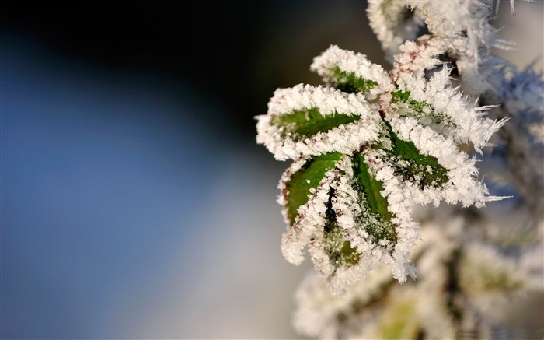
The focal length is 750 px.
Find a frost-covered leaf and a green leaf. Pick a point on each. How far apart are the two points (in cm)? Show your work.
Frost-covered leaf: pixel (316, 121), depth ≈ 12.8 cm
Green leaf: pixel (373, 202), depth ≈ 12.1 cm
Gap across the image ≈ 1.6 cm
Depth gap = 12.8 - 12.1 = 0.7 cm
Straight-line distance = sqrt(gap across the image^2 + depth gap^2) = sqrt(1.6^2 + 0.7^2) = 1.7 cm
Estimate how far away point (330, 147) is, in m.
0.125
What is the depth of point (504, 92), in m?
0.158
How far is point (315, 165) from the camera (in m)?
0.126
